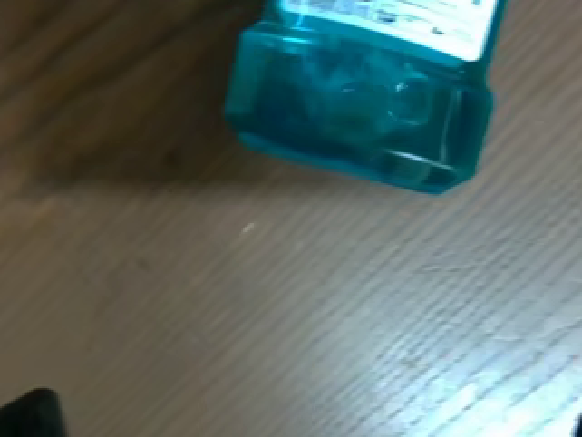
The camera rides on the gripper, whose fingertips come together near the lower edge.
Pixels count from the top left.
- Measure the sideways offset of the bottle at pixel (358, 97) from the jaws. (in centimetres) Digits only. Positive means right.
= +1.2
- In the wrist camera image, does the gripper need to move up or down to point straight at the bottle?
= up
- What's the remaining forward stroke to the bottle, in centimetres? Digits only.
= 8.4
